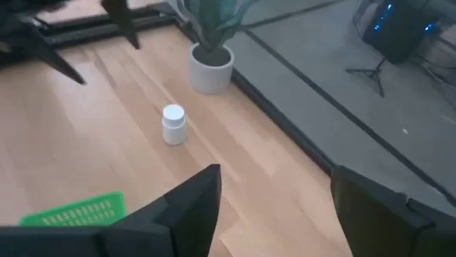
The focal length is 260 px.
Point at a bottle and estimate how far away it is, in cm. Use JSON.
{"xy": [173, 112], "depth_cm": 43.1}
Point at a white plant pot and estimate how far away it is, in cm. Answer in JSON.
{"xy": [209, 77], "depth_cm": 53.1}
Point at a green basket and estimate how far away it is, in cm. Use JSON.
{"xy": [98, 211], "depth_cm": 35.6}
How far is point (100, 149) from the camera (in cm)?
43.9
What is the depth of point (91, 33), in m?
0.586
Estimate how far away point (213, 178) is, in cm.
9.7
